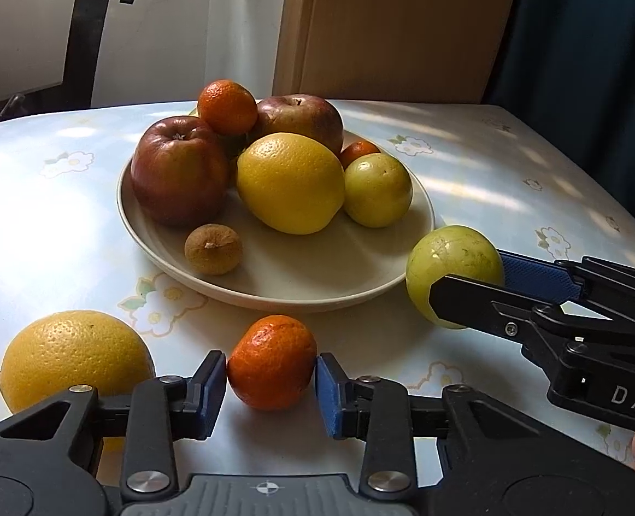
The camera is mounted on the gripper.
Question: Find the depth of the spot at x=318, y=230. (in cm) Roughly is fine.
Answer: Looks like 23cm.

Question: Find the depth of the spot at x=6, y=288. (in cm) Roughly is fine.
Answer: Looks like 18cm.

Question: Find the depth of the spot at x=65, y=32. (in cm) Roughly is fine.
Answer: Looks like 72cm.

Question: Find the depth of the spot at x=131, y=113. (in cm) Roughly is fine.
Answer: Looks like 34cm.

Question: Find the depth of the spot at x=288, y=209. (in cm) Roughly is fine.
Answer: Looks like 21cm.

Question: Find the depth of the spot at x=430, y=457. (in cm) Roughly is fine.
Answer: Looks like 16cm.

